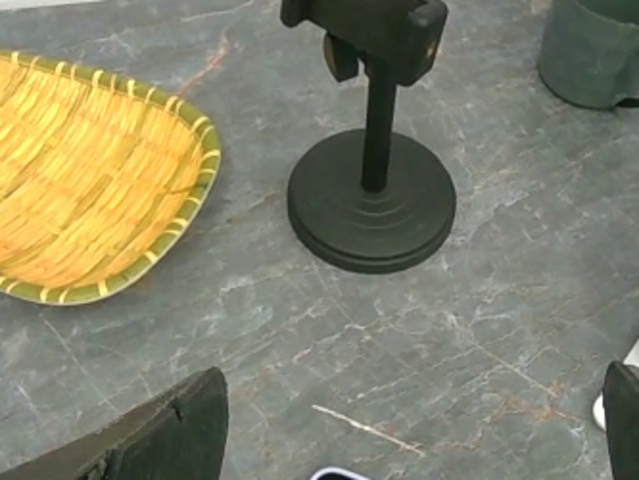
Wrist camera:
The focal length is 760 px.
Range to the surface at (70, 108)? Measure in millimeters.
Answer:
Approximately 532 mm
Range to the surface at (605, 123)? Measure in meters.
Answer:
Approximately 0.553 m
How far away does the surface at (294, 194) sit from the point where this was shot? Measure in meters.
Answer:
Approximately 0.496 m
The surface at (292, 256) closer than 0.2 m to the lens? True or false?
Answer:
False
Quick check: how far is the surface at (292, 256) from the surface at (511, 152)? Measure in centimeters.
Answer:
Approximately 17.9 cm
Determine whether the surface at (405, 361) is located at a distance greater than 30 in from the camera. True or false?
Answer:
False
